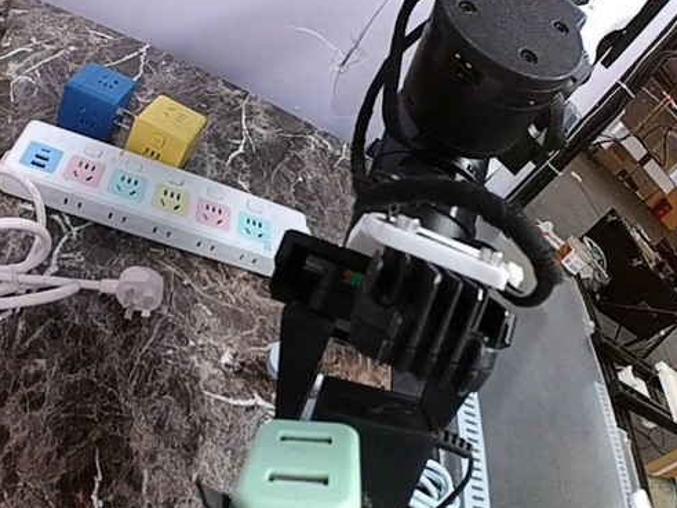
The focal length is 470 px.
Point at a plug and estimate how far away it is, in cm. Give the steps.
Position in the image: (138, 290)
Opposite edges: (139, 267), (139, 311)
Apparent span = 311 - 267 = 44 px
Physical span ≈ 3.4 cm
Distance from the camera = focal length × physical span / apparent span = 470 × 3.4 / 44 = 36.3 cm
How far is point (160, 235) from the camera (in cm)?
40.8
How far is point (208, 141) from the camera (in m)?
0.55
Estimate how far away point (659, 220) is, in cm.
384.6
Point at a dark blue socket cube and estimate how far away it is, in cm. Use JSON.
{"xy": [99, 91], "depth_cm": 41.4}
